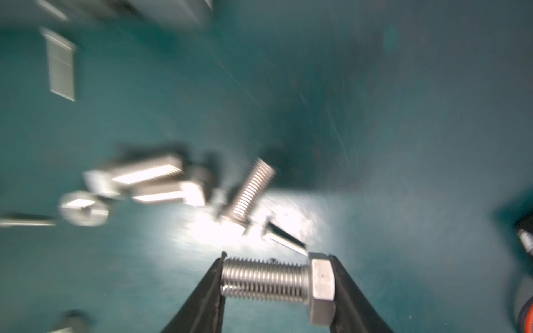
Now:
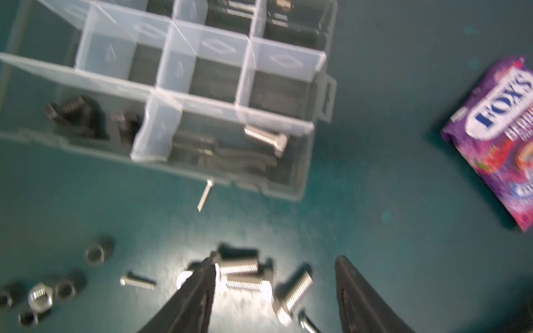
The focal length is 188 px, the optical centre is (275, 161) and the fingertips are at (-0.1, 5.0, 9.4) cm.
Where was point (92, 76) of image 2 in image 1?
out of view
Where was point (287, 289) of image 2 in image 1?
[237, 190]
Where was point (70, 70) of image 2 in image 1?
out of view
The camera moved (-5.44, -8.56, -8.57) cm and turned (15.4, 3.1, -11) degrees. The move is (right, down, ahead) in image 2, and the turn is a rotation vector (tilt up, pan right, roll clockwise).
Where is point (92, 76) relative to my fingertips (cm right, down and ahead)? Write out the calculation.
Match in image 1: out of view, so can't triangulate
Estimated depth ≈ 16.6 cm
Right of the camera ≈ -16.2 cm
Down from the camera ≈ -7.1 cm
From the fingertips = (right, down, depth) − fingertips = (-16.2, -7.1, 16.6) − (-0.1, 5.0, 9.4) = (-16.1, -12.1, 7.2) cm
Between the fingers? no
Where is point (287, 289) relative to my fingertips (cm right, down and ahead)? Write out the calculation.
Match in image 1: (237, 190)
Lens distortion: small
Without the rotation = (237, 190) rotated by (-15.4, -3.1, 11) degrees = (212, 236)
Disparity in x = 212 − 287 = -75 px
Pixels from centre = 212 − 275 = -63 px
Depth = (focal length × move right − pixels from centre × move ahead) / disparity = (188 × (-5.44) − (-63) × (-8.57)) / (-75) = (-1022.72 − 539.91) / (-75) = -1562.63 / (-75) = 20.8 cm
Right of the camera ≈ 1.4 cm
Down from the camera ≈ 13.3 cm
From the fingertips = (right, down, depth) − fingertips = (1.4, 13.3, 20.8) − (-0.1, 5.0, 9.4) = (1.5, 8.3, 11.4) cm
Between the fingers? no
